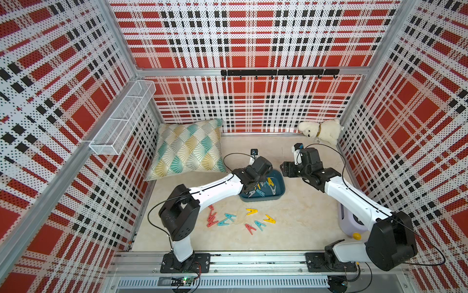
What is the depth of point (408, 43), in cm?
72.7
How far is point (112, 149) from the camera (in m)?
0.627
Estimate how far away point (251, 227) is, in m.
0.851
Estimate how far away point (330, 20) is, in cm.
76.4
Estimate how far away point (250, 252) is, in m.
0.785
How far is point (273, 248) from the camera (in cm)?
79.5
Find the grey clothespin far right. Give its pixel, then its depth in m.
(274, 190), 0.954 m
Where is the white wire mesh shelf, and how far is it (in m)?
(111, 139), 0.701 m
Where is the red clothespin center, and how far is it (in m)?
(249, 228), 0.844 m
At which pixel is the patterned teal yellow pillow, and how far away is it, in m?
(193, 147), 0.947 m
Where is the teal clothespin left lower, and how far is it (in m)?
(220, 223), 0.850 m
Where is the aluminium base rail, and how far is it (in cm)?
(126, 270), 74.1 cm
